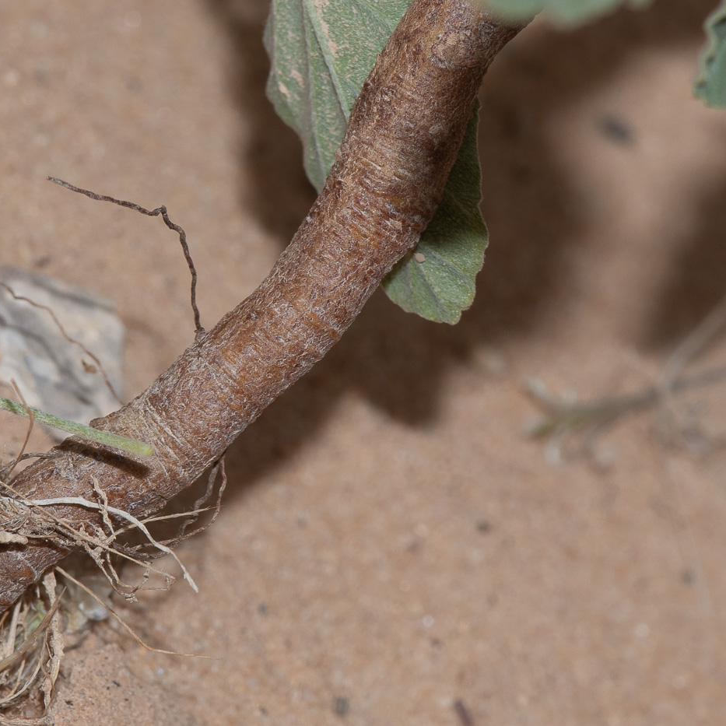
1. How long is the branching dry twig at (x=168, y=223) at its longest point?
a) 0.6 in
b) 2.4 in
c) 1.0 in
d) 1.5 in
a
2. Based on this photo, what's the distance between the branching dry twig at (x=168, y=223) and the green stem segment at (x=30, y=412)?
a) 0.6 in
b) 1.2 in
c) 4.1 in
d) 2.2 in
a
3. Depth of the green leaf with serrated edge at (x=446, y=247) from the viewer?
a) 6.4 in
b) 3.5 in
b
